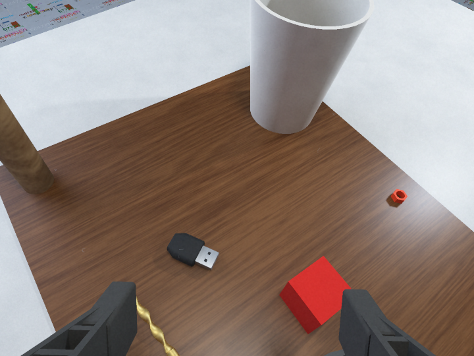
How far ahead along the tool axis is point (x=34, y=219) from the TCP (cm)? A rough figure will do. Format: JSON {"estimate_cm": 12}
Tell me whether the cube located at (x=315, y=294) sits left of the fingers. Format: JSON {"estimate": false}
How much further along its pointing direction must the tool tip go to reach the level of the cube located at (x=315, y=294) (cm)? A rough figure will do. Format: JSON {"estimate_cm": 7}
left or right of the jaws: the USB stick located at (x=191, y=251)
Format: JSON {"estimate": "left"}
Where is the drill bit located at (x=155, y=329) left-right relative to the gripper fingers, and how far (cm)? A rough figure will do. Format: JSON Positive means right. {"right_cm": -5}
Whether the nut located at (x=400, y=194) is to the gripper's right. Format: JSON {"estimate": true}
